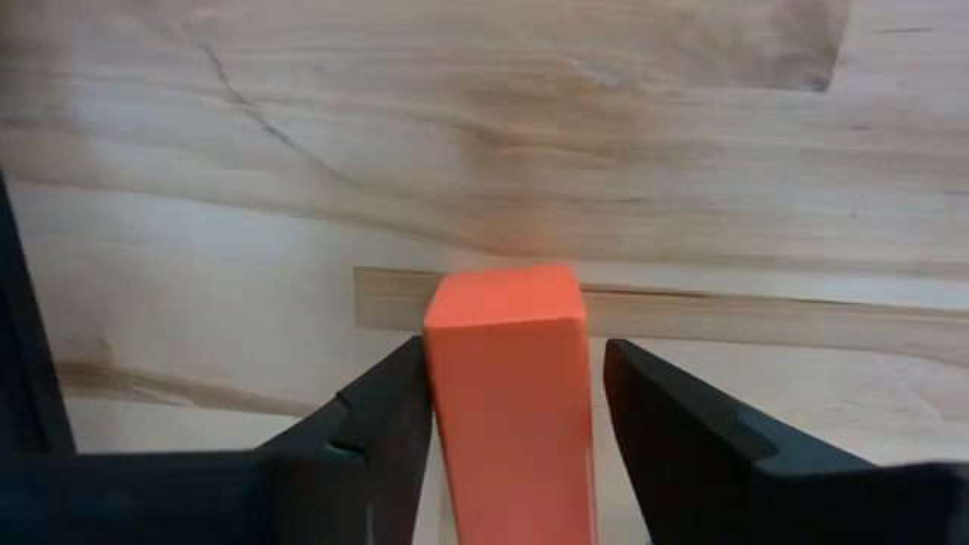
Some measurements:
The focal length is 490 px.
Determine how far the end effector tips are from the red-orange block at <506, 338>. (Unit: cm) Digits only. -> 2.2
